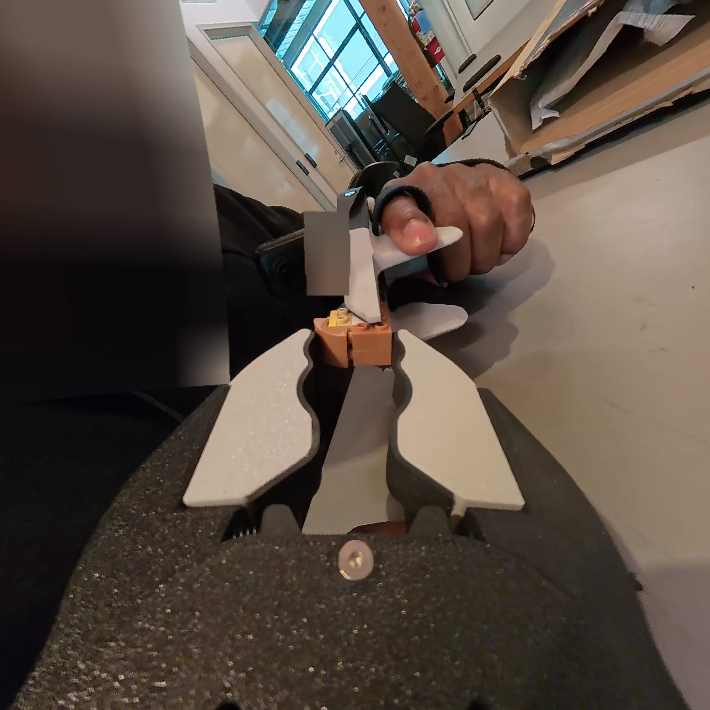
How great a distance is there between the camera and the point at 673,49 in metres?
0.28

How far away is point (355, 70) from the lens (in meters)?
4.32

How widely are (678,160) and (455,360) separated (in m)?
0.19

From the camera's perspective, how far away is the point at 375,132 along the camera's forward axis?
2.69 m

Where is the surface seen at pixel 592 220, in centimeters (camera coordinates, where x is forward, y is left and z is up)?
(21.6, -17.2, 9.8)

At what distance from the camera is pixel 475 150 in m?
0.50

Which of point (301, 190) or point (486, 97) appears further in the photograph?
point (301, 190)

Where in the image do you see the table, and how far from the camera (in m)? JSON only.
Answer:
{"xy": [576, 345], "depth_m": 0.166}

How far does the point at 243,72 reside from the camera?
2930 millimetres

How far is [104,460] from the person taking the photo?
0.595 feet

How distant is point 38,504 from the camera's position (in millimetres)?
157

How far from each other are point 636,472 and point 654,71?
0.38 m

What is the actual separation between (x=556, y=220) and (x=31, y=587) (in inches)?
15.92

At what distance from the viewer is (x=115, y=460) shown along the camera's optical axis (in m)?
0.18

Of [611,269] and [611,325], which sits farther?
[611,269]

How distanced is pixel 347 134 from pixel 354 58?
4070 mm

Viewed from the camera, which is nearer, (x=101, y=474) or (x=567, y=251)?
(x=101, y=474)

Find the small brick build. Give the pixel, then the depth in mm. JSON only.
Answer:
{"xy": [353, 345], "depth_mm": 125}

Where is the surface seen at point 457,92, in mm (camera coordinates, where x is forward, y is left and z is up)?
(1605, -555, 1414)
